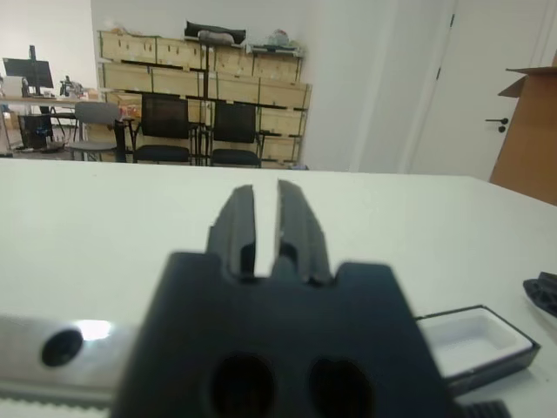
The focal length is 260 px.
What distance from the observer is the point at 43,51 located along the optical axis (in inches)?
107.78

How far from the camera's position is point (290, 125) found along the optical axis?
2.601 m

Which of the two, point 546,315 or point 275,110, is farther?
point 275,110

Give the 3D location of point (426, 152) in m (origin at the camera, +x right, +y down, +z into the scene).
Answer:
(1.720, -0.601, 2.691)

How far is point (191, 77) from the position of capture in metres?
2.328

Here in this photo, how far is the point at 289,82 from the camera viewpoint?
8.081 feet

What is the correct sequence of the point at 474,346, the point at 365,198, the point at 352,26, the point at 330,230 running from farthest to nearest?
the point at 352,26
the point at 365,198
the point at 330,230
the point at 474,346

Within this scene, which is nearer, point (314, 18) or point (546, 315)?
point (546, 315)

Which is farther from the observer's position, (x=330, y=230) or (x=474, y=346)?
(x=330, y=230)

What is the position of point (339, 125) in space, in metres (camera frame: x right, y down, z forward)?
(0.812, -0.890, 2.712)

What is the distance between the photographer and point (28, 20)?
8.592 feet

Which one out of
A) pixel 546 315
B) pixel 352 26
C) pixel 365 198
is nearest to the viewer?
pixel 546 315

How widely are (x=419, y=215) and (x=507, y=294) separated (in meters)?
0.217

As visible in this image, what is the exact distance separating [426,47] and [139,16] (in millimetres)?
2765

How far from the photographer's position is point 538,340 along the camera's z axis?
20.6 cm

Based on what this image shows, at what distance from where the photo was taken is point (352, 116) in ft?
8.836

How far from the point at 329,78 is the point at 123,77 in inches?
75.84

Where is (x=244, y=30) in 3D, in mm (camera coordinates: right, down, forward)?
(-173, -1737, 2471)

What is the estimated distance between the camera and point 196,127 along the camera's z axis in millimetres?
2326

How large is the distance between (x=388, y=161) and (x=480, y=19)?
1.419 meters

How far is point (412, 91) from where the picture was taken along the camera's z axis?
264.9cm

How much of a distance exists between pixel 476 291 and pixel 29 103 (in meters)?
3.384

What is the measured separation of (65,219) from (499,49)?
3047mm
